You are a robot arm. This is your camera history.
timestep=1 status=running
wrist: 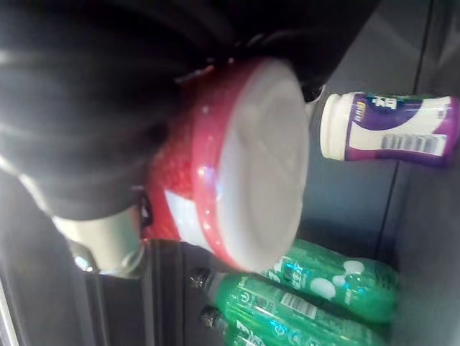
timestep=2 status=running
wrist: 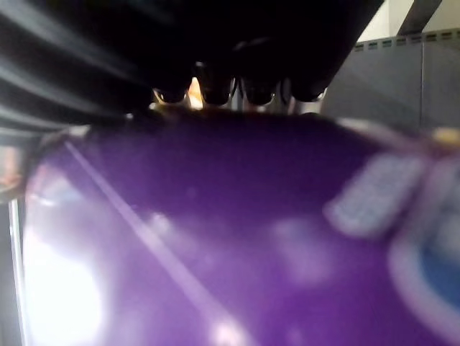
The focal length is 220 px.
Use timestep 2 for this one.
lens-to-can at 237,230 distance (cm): 6.8
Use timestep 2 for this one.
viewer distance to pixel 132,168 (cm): 8.0
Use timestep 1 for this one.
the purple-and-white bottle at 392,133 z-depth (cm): 16.6
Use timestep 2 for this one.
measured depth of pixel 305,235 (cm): 6.7
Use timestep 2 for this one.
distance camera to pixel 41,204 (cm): 8.2
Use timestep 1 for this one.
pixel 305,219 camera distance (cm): 33.7
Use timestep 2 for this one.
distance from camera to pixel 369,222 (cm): 7.1
